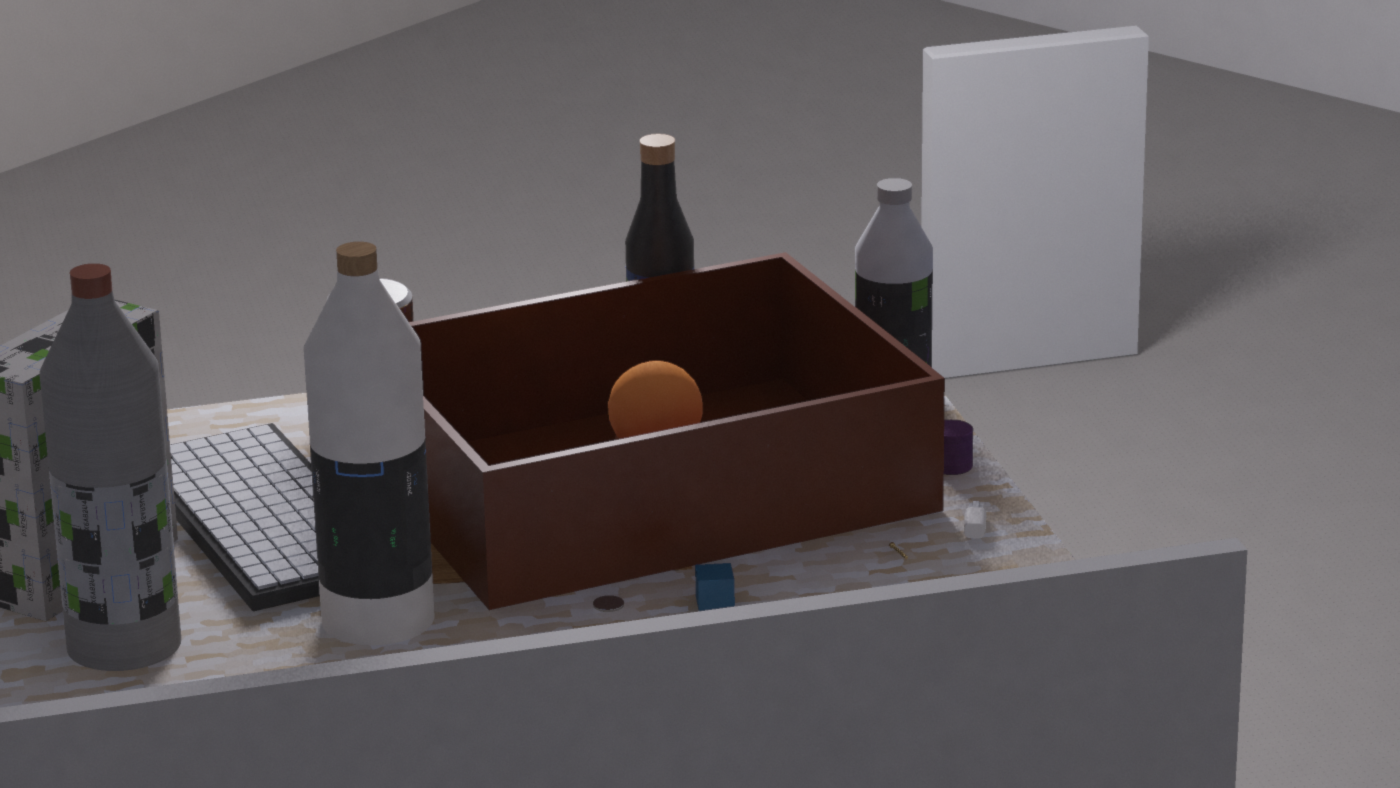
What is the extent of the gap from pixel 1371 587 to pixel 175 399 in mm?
1779

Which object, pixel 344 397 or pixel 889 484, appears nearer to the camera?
pixel 344 397

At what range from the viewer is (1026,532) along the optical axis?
299.0 cm

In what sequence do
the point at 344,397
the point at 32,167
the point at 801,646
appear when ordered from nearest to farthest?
1. the point at 801,646
2. the point at 344,397
3. the point at 32,167

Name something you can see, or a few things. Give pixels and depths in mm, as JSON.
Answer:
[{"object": "cylinder", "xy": [957, 447], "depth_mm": 3079}, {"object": "keyboard", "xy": [250, 512], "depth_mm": 3006}]

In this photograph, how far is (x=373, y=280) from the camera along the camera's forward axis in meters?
2.744

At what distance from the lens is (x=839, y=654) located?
2.557m

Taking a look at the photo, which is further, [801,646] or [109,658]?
[109,658]

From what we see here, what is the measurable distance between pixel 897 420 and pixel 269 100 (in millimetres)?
3796

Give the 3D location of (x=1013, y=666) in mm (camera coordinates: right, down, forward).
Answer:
(221, 192, 2598)

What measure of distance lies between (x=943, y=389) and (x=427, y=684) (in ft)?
2.159

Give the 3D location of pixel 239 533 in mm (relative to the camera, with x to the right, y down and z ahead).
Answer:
(-372, 113, 2973)

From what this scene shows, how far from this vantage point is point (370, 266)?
273.8 centimetres

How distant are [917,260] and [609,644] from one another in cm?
76.2

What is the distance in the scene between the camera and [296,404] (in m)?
3.242

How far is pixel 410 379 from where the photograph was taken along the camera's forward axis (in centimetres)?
276.2

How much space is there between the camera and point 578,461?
2862mm

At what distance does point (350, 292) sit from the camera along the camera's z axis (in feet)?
8.990
